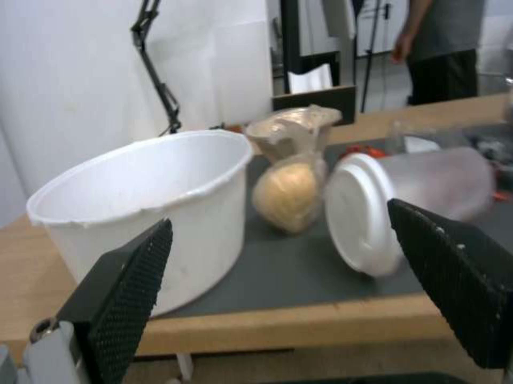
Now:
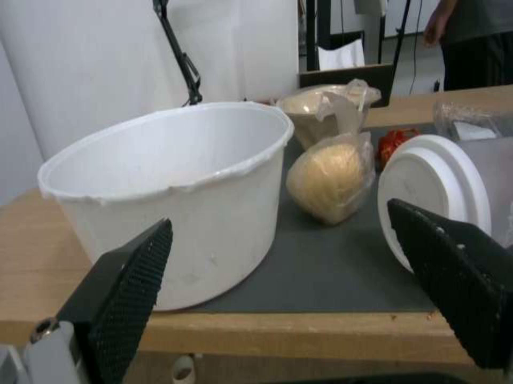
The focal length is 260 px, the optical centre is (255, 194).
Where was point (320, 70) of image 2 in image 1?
[292, 93]
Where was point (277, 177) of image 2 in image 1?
[238, 196]
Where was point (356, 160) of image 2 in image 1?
[310, 177]
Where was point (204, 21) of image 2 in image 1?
[182, 52]
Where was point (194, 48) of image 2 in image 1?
[174, 78]
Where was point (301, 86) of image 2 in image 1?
[274, 109]
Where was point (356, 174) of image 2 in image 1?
[310, 188]
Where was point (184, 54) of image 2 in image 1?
[163, 84]
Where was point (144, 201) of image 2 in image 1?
[120, 222]
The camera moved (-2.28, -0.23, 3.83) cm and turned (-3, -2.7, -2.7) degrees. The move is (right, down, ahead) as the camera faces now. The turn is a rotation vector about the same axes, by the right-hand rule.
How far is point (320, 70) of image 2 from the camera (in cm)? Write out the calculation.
In image 1: (292, 93)
Lens distortion: small, but non-square pixels can throw off triangulation
Estimated depth: about 70.6 cm
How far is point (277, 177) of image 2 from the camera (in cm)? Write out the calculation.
In image 1: (238, 196)
Lens distortion: small
With the camera's turn undone = (238, 196) rotated by (3, 2.7, 2.7) degrees = (251, 182)
Parallax in x = 251 - 277 = -26 px
Pixels from centre = 251 - 255 = -4 px
Depth = (focal length * move right - pixels from centre * move ahead) / parallax = (260 * (-2.28) - (-4) * 3.83) / (-26) = (-592.8 - (-15.32)) / (-26) = -577.48 / (-26) = 22.2 cm
